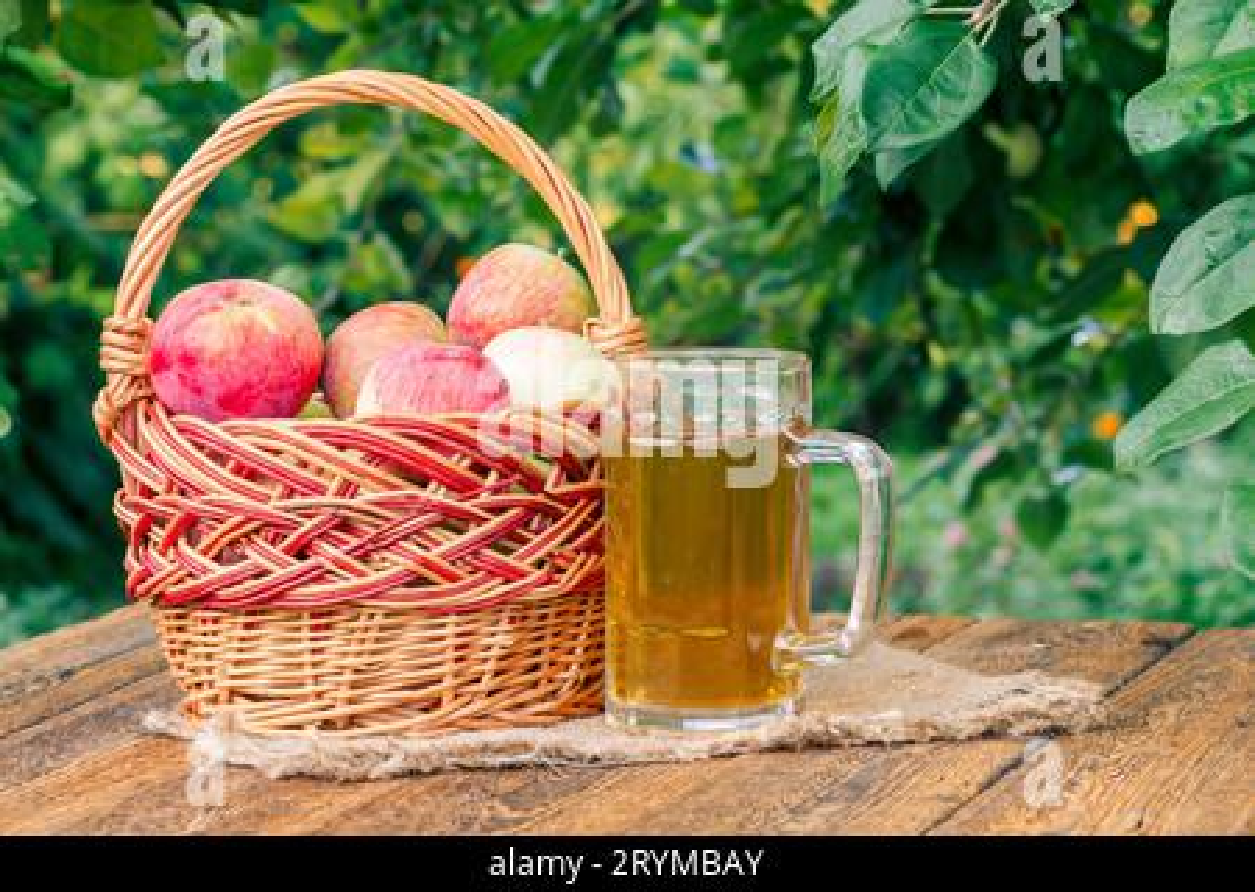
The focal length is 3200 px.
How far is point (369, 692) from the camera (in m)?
1.333
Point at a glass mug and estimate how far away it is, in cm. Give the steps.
Position in the image: (723, 539)
Edge pixels: (712, 728), (734, 349)
Size in the image = √((734 − 712)² + (728 − 349)²) = 380 px
Actual size ≈ 15.8 cm
Depth = focal length × actual size / size in the image = 3200 × 15.8 / 380 = 133.1 cm
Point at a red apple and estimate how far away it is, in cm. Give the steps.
Position in the image: (235, 352)
Edge pixels: (149, 355), (322, 349)
Size in the image = √((322 − 149)² + (355 − 349)²) = 173 px
Actual size ≈ 7.4 cm
Depth = focal length × actual size / size in the image = 3200 × 7.4 / 173 = 136.9 cm
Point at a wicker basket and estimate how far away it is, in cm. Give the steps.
Position in the image: (363, 505)
Edge pixels: (252, 104), (425, 728)
Size in the image = √((425 − 252)² + (728 − 104)²) = 648 px
Actual size ≈ 27.0 cm
Depth = focal length × actual size / size in the image = 3200 × 27.0 / 648 = 133.3 cm
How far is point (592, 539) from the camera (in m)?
1.361
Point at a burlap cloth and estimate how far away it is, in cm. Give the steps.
Position in the image: (832, 720)
Edge pixels: (154, 728), (1100, 695)
Size in the image = √((1100 − 154)² + (728 − 695)²) = 947 px
Actual size ≈ 40.2 cm
Depth = focal length × actual size / size in the image = 3200 × 40.2 / 947 = 135.8 cm
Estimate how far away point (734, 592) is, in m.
1.326
